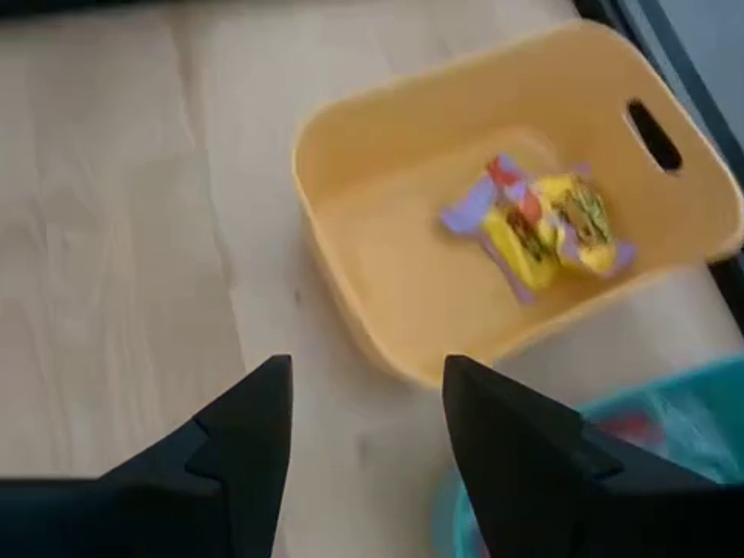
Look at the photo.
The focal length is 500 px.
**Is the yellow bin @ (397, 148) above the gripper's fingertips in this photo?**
yes

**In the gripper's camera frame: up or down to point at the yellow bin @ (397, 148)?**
up

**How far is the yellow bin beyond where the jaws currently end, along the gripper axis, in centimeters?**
20.6 cm

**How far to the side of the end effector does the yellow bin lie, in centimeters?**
right by 3.4 cm

